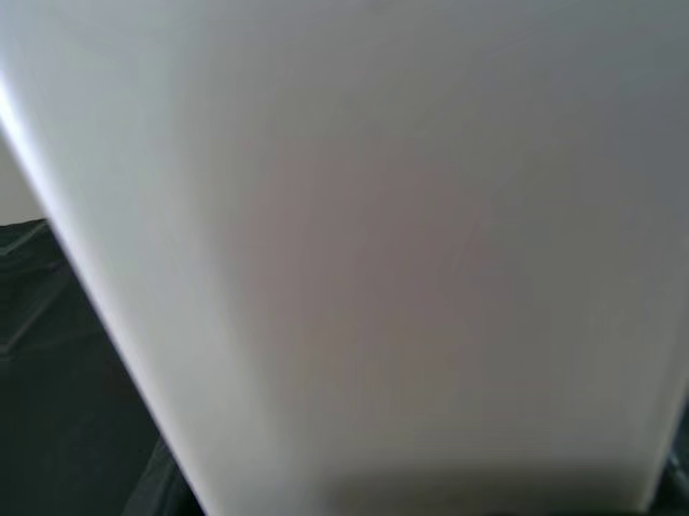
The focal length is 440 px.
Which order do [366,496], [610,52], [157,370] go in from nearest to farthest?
[610,52] → [157,370] → [366,496]

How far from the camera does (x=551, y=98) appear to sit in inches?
1.14

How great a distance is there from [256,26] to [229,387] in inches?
1.48

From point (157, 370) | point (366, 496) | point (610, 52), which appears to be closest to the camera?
point (610, 52)

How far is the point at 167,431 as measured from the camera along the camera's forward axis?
0.059m

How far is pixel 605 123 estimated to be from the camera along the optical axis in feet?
0.100

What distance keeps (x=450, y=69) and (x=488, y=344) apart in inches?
1.12

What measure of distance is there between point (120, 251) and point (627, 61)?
4.3 cm

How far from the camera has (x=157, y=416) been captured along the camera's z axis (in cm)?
5.4

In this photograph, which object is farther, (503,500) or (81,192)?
(503,500)

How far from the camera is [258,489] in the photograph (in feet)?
0.226

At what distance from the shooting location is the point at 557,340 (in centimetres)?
4.5

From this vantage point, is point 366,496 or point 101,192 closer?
point 101,192

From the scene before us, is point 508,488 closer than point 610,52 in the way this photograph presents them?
No

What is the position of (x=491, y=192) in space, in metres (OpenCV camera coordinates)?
(0.011, -0.005, 0.032)

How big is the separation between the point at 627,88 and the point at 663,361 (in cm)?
3.3

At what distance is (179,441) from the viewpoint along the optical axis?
0.196ft

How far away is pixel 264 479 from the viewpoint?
0.067 m

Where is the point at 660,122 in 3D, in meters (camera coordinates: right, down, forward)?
(0.022, -0.009, 0.030)

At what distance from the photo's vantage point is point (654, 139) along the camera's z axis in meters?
0.031

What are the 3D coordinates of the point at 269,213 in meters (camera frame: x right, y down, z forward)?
(-0.006, -0.003, 0.034)

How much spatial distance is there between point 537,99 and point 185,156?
0.025 meters
